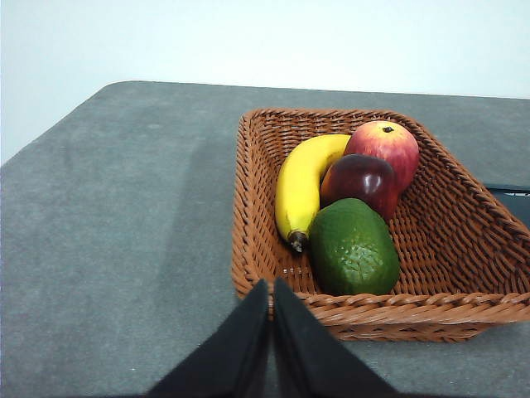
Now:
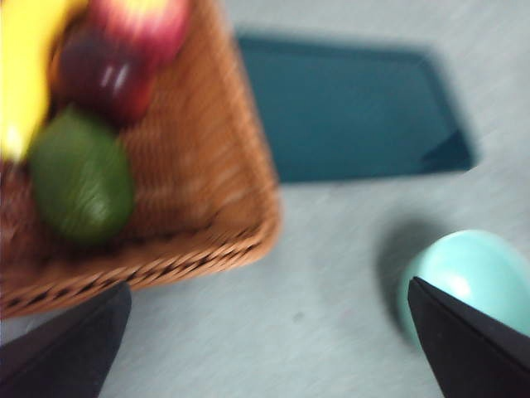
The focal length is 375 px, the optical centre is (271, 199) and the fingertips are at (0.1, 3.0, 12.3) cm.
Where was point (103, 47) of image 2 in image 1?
[365, 159]
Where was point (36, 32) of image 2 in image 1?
[310, 165]
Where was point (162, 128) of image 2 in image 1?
[402, 242]
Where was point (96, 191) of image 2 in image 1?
[372, 240]
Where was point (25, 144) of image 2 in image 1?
[306, 223]
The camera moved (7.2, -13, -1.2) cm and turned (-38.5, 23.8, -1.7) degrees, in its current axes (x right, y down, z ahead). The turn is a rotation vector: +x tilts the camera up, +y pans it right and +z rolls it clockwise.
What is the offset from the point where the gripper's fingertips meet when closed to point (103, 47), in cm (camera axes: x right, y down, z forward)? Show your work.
Same point in image 1: (365, 159)
Lens distortion: small
Corrected for the turn = (365, 159) rotated by (38.5, -23.8, 1.7) degrees = (211, -168)
Shift in y = -168 − 47 = -215 px
Pixels from centre = -168 − 199 = -367 px
Depth = (focal length × move down − pixels from centre × move ahead) / shift = (375 × (-13) − (-367) × (-1.2)) / (-215) = (-4875 − 440.4) / (-215) = -5315.4 / (-215) = 24.7 cm
Right of the camera ≈ -10.9 cm
Down from the camera ≈ -9.9 cm
Offset = (right, down, depth) − fingertips = (-10.9, -9.9, 24.7) − (0.1, 3.0, 12.3) = (-11.0, -12.9, 12.4) cm
Would closing now pinch that exact spot? no
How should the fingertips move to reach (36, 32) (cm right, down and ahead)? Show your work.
Same point in image 1: (310, 165)
Lens distortion: small
Corrected for the turn = (310, 165) rotated by (38.5, -23.8, 1.7) degrees = (133, -177)
Shift in y = -177 − 32 = -209 px
Pixels from centre = -177 − 199 = -376 px
Depth = (focal length × move down − pixels from centre × move ahead) / shift = (375 × (-13) − (-376) × (-1.2)) / (-209) = (-4875 − 451.2) / (-209) = -5326.2 / (-209) = 25.5 cm
Right of the camera = (x − centre x) × depth / focal length = (36 − 271) × 25.5 / 375 = -16.0 cm
Down from the camera = (y − centre y) × depth / focal length = (32 − 199) × 25.5 / 375 = -11.4 cm
Offset = (right, down, depth) − fingertips = (-16.0, -11.4, 25.5) − (0.1, 3.0, 12.3) = (-16.1, -14.4, 13.2) cm
Would closing now pinch that exact spot? no
